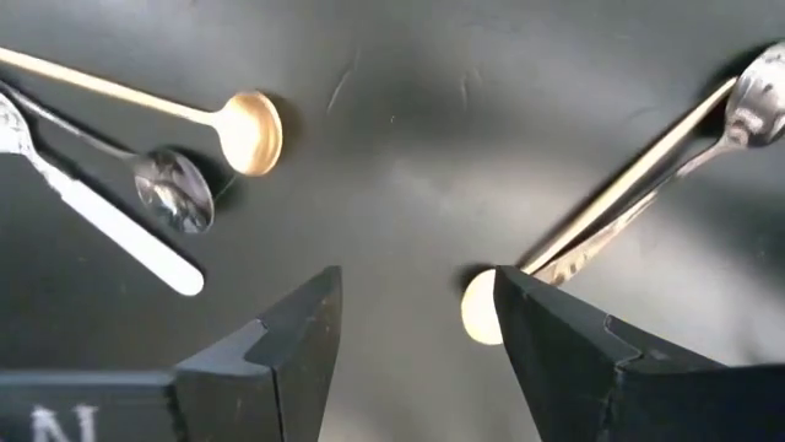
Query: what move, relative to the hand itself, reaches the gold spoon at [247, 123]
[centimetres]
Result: left: 7.9 centimeters, up: 3.1 centimeters, forward: 9.9 centimeters
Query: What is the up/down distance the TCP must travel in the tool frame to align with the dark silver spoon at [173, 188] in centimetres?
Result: up: 0.1 centimeters
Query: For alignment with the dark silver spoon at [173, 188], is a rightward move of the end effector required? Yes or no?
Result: no
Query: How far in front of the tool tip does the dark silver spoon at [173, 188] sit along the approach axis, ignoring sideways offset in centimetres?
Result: about 9.2 centimeters
